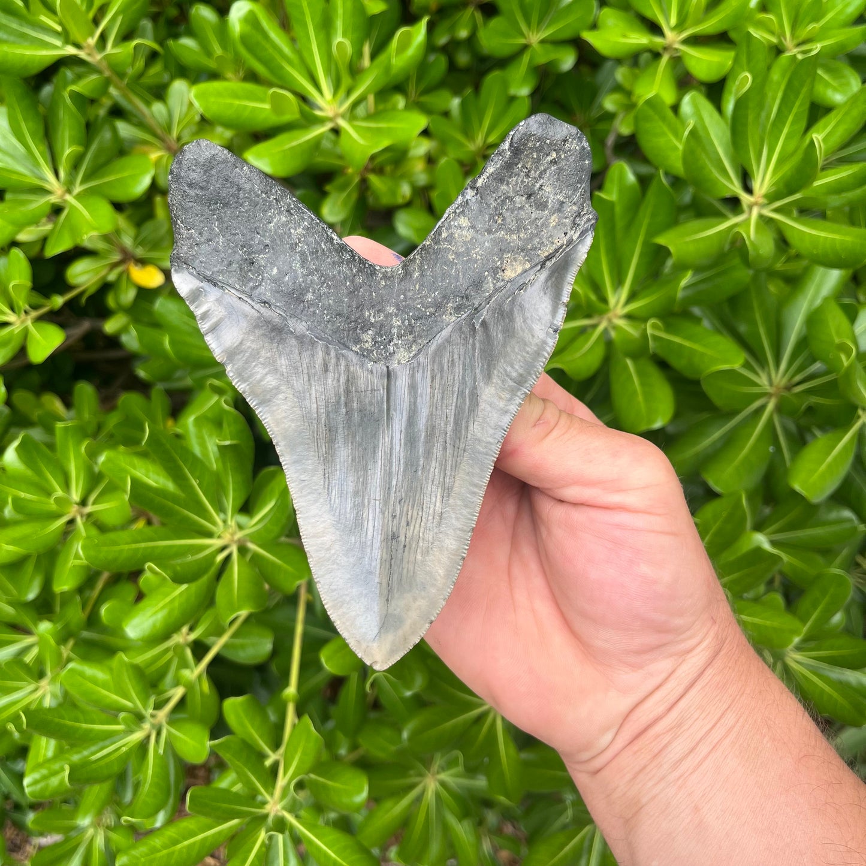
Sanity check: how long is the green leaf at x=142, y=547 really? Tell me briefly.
That's around 5.0 centimetres.
